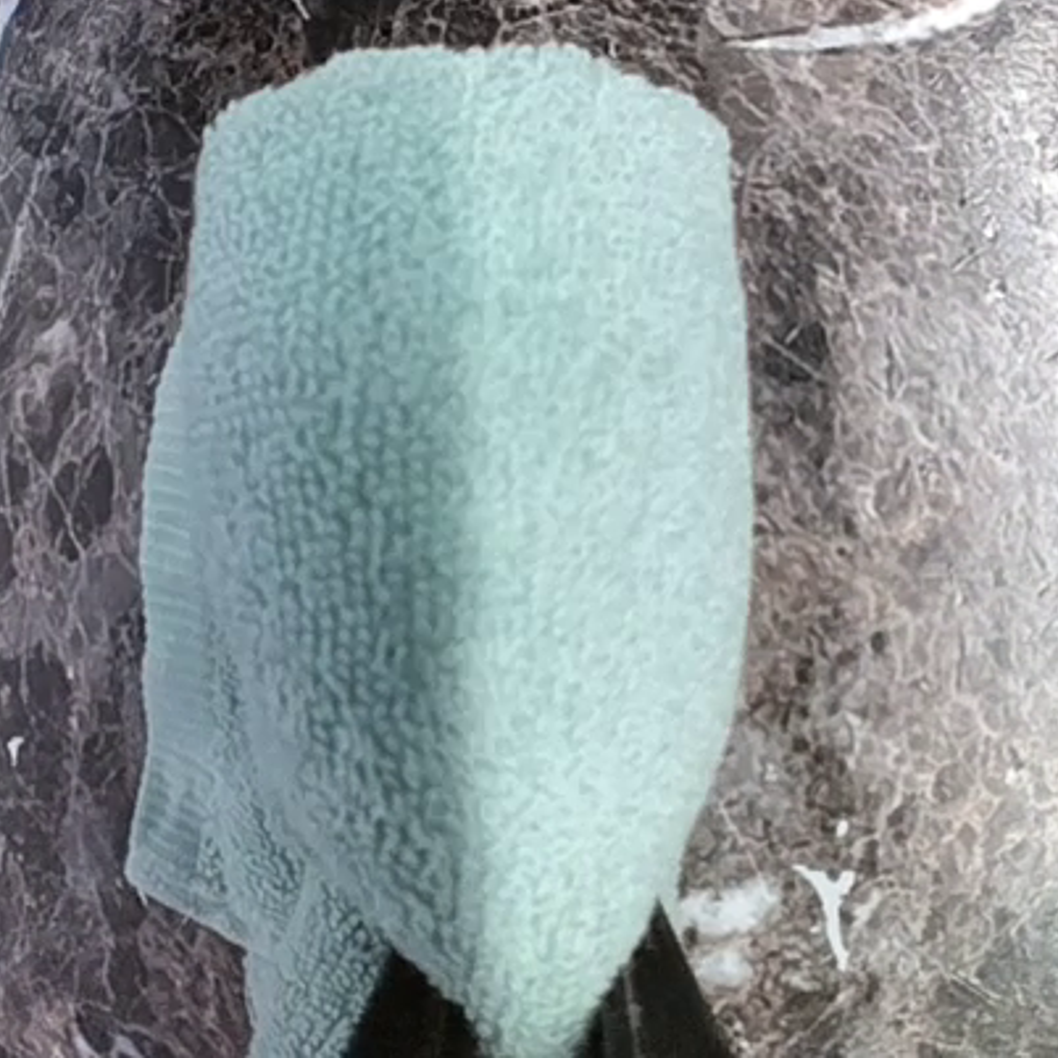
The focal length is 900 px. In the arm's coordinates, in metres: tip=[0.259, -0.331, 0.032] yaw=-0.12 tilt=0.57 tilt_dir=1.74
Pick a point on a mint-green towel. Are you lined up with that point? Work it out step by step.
Mint-green towel: pixel (446, 559)
Going straight down, the gripper lands at: (536, 907)
Error right in the picture ≈ -0.001 m
Error up in the picture ≈ 0.040 m
Picture right, in the arm's axes = (cos(yaw), sin(yaw)) = (cos(-0.12), sin(-0.12)) = (0.993, -0.120)
Picture up, in the arm's axes = (-sin(yaw), cos(yaw)) = (0.120, 0.993)
Move = error right * picture right + error up * picture up = -0.001 * (0.993, -0.120) + 0.040 * (0.120, 0.993) = (0.004, 0.040) m
Goal = tip + move = (0.259, -0.331) + (0.004, 0.040) = (0.263, -0.291) m
Length of the move = sqrt(0.004^2 + 0.040^2) = 0.040 m
Lined up (within 0.02 m)? 0.040 >= 0.02, so no
